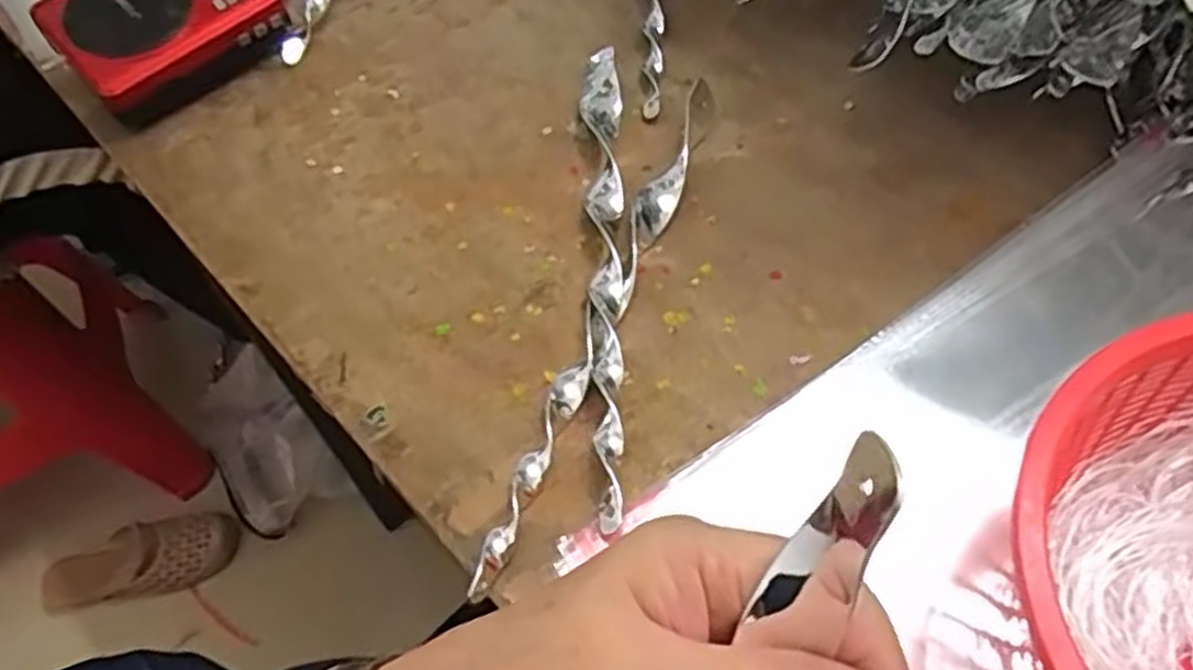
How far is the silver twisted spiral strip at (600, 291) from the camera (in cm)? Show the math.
Edges: (597, 49), (612, 533)
Real size ≈ 23.4 cm
Size in the image = sqrt((612 - 597)^2 + (533 - 49)^2) = 484 px
Focal length ≈ 870 px
Distance = focal length * real size / size in the image = 870 * 23.4 / 484 = 42.1 cm
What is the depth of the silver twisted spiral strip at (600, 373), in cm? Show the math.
Edges: (702, 79), (473, 602)
Real size ≈ 26.6 cm
Size in the image = sqrt((702 - 473)^2 + (602 - 79)^2) = 571 px
Distance = focal length * real size / size in the image = 870 * 26.6 / 571 = 40.5 cm
